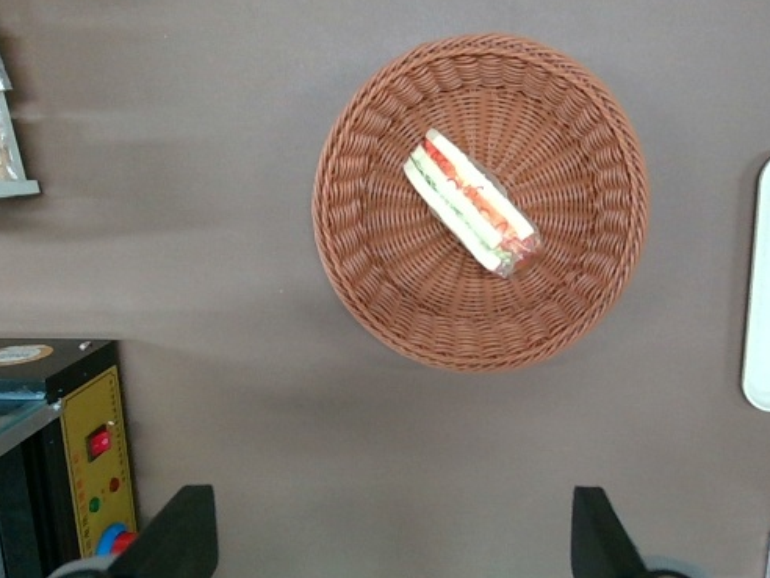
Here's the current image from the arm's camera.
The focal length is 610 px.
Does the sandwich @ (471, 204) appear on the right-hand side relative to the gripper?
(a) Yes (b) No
a
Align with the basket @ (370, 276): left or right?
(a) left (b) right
a
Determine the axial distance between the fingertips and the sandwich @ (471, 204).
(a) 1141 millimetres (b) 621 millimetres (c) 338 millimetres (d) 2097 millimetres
c
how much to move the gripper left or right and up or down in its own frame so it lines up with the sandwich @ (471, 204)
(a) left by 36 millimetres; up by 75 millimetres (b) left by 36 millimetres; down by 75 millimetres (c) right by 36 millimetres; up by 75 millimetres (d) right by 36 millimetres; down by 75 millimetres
c
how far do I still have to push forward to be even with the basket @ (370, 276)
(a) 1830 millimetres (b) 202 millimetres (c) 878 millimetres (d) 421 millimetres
d
